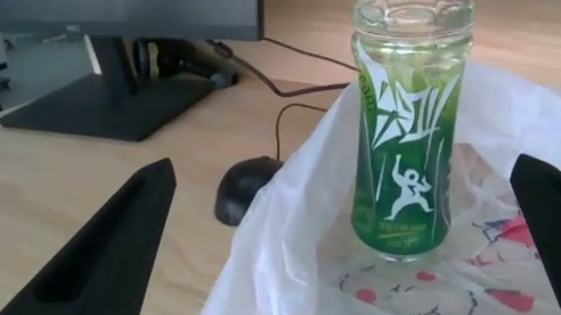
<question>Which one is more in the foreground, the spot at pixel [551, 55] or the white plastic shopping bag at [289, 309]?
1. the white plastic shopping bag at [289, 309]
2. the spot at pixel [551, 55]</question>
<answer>1</answer>
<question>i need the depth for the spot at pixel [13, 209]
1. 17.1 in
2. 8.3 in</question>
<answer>1</answer>
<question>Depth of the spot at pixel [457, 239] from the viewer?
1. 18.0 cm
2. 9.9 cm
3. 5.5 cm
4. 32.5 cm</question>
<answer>4</answer>
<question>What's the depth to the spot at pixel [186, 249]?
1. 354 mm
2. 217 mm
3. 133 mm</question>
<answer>1</answer>
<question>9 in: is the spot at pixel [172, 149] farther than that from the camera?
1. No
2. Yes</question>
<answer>2</answer>
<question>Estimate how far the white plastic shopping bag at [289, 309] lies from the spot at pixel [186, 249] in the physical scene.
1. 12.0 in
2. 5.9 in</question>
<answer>2</answer>
